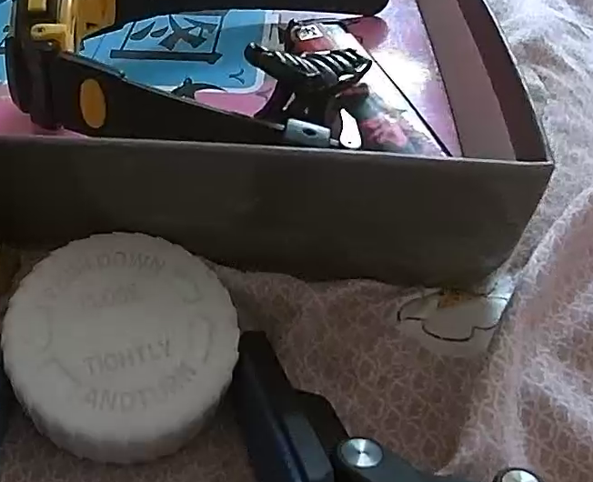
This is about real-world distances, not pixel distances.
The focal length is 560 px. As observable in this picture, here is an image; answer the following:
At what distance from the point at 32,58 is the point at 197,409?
0.091 metres

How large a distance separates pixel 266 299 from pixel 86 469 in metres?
0.053

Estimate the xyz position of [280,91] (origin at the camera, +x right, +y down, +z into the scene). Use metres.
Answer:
(-0.003, -0.036, 0.135)

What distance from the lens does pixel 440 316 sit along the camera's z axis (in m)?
0.127

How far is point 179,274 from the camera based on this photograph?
11.5cm

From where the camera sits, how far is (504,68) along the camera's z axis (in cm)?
13.4

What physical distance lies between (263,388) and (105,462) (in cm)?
3.6

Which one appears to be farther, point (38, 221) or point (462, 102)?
point (462, 102)

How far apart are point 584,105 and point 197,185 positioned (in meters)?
0.150

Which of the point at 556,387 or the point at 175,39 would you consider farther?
the point at 175,39

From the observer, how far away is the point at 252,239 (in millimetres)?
120

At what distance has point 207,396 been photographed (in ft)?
0.333

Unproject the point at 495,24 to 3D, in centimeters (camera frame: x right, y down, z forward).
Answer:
(5.9, -5.7, 14.1)

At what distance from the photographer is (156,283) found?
0.112 m

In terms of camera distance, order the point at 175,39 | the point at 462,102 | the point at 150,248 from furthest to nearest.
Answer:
the point at 175,39
the point at 462,102
the point at 150,248

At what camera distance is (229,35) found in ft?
0.603

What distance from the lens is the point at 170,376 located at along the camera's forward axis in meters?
0.102

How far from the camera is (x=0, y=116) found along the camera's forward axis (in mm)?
149

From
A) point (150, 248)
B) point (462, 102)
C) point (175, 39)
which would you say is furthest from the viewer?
point (175, 39)

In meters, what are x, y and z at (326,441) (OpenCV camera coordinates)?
(0.006, 0.033, 0.090)

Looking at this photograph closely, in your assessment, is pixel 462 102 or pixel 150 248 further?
pixel 462 102

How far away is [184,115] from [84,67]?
0.027m

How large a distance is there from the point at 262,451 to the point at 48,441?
0.147ft
